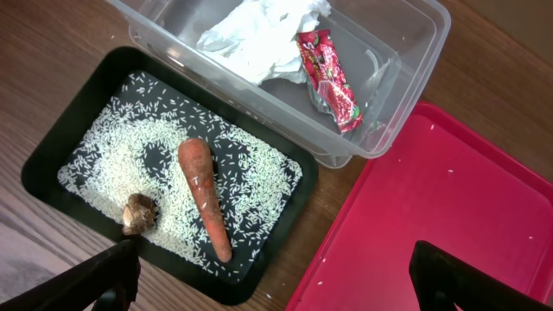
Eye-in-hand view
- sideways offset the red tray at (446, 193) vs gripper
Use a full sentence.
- The left/right gap between the gripper fingers and the red tray at (446, 193) measures 0.228 metres to the right.
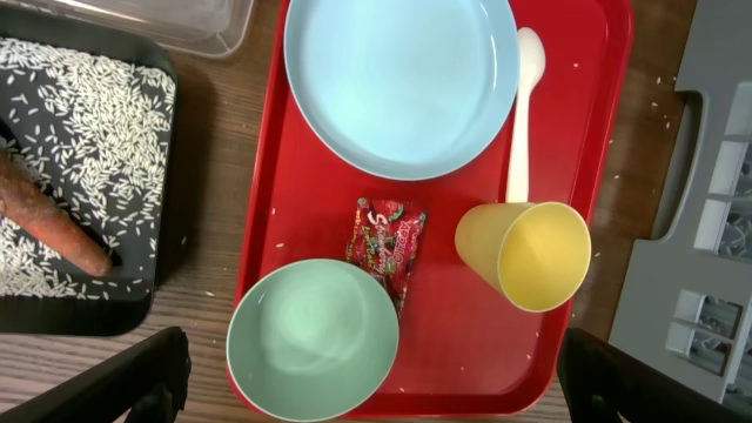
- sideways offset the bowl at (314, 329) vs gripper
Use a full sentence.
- The left/right gap between the gripper fingers and the bowl at (314, 329) measures 0.050 metres to the left.
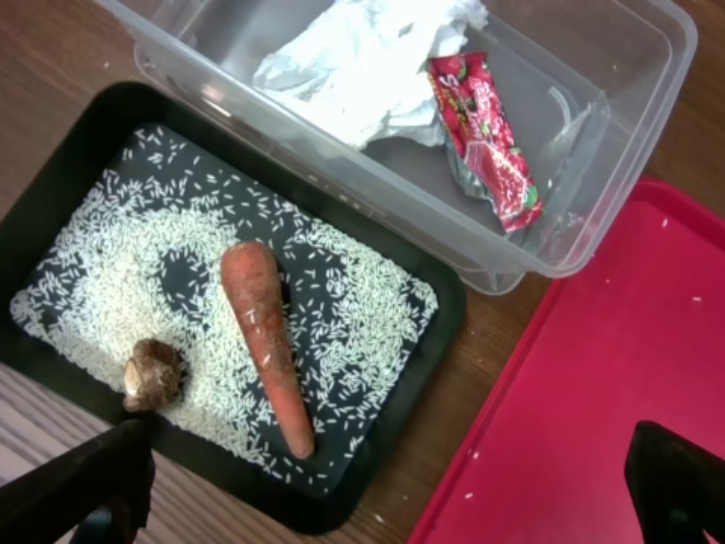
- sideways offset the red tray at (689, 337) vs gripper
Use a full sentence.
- The left/right gap between the gripper fingers and the red tray at (689, 337) measures 0.228 metres to the right.
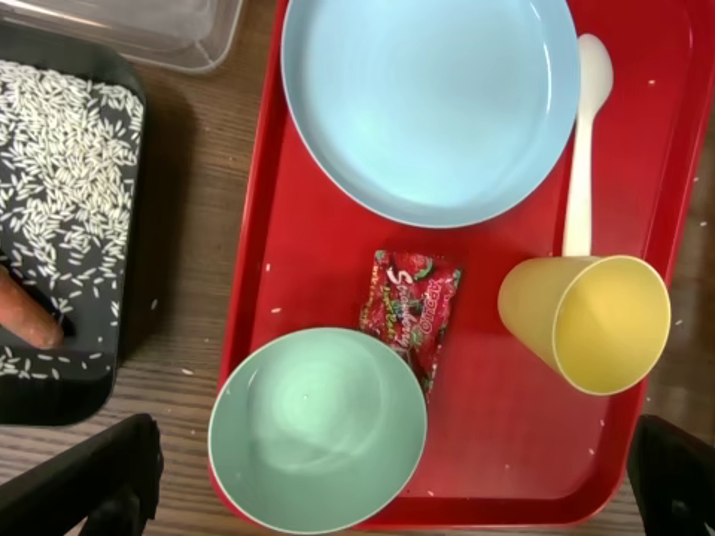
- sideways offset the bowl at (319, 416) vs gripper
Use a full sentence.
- The left/right gap between the gripper fingers and the bowl at (319, 416) measures 0.050 metres to the left.
